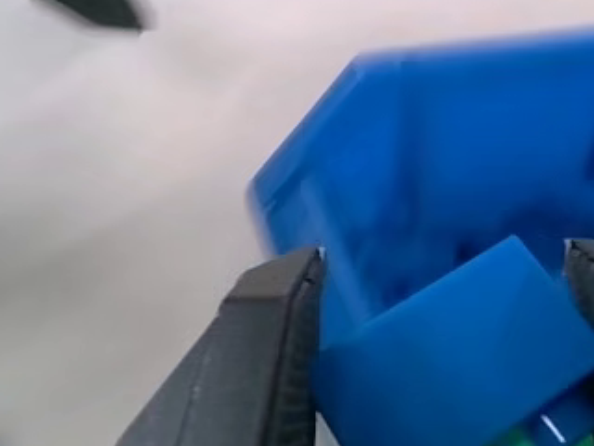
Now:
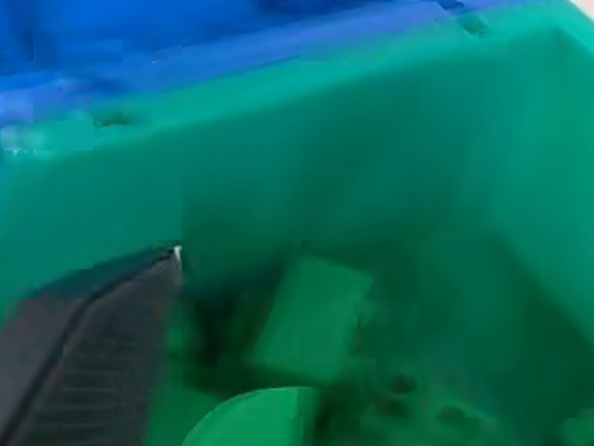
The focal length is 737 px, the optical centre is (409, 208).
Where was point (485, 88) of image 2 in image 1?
out of view
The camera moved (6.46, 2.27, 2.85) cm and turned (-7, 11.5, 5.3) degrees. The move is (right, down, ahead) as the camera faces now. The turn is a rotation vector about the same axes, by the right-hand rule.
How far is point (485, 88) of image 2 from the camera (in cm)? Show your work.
Same point in image 1: out of view, so can't triangulate
Depth by eye ≈ 18.6 cm
